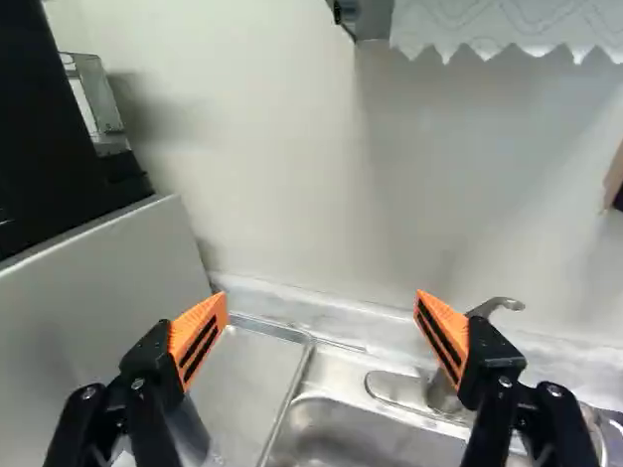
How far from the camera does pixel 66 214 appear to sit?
29.2 centimetres

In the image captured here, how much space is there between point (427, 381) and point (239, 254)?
44.7cm

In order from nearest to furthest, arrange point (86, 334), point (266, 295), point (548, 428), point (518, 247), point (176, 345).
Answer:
point (548, 428) → point (176, 345) → point (86, 334) → point (518, 247) → point (266, 295)

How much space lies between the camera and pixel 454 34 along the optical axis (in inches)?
5.24

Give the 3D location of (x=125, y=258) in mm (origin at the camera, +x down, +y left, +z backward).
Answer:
(36, 260, -338)

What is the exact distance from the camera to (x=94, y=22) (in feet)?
1.293

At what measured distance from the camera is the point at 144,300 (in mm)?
373

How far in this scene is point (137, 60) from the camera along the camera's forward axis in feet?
1.318

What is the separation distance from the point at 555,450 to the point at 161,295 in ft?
1.544

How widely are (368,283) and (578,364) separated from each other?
37.6 centimetres

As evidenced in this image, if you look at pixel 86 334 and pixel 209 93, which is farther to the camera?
pixel 209 93

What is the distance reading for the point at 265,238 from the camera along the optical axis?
49.2 cm

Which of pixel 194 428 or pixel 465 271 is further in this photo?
pixel 465 271

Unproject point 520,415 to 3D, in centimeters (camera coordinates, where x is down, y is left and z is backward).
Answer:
(8.0, -9.2, -9.6)

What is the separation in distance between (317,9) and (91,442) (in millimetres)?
423

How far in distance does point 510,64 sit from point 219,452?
2.081 ft

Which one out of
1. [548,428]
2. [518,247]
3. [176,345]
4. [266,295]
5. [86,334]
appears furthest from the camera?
[266,295]

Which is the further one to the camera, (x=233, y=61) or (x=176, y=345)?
(x=233, y=61)

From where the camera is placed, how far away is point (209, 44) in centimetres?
35.7

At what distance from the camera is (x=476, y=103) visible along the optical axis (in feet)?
0.944

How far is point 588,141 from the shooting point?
0.266 metres

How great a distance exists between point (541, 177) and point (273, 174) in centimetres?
38.4

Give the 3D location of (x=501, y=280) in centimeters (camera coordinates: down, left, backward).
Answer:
(7.7, -31.1, -37.5)
